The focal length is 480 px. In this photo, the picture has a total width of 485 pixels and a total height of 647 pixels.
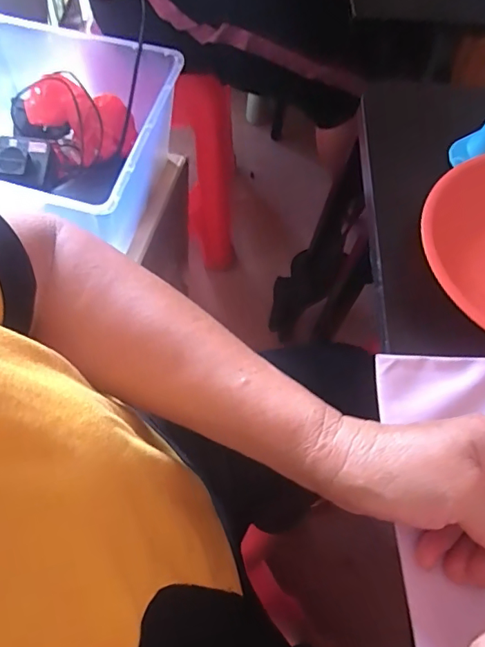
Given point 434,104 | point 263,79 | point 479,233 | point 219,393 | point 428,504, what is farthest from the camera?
point 263,79

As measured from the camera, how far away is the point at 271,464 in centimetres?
28.3

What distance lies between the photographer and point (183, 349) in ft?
0.91

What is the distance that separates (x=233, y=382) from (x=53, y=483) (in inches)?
4.94

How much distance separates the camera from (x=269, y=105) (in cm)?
160.9

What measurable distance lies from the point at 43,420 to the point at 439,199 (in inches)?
13.66

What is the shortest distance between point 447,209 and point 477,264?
49mm

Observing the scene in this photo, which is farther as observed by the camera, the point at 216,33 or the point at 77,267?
the point at 216,33

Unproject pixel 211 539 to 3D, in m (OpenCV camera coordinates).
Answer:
(-0.021, 0.150, 0.302)

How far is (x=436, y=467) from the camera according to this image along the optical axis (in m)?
0.23

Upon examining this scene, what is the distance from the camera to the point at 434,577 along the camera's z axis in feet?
0.86

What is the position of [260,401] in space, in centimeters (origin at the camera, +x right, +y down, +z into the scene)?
(0.9, 4.7, 26.2)

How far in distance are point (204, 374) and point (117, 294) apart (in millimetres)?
72

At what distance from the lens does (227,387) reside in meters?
0.27

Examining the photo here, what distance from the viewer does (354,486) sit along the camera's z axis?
0.24 metres

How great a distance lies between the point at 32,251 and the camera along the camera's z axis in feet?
0.92

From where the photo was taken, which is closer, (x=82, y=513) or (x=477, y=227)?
(x=82, y=513)

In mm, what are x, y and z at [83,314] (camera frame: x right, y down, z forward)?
(-94, -2, 281)

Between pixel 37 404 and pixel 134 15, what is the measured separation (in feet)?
2.67

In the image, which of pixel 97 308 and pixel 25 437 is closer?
pixel 25 437

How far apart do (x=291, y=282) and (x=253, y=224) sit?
498 mm

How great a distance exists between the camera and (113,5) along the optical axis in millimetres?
844

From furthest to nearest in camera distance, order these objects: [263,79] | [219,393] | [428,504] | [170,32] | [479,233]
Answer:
[263,79]
[170,32]
[479,233]
[219,393]
[428,504]
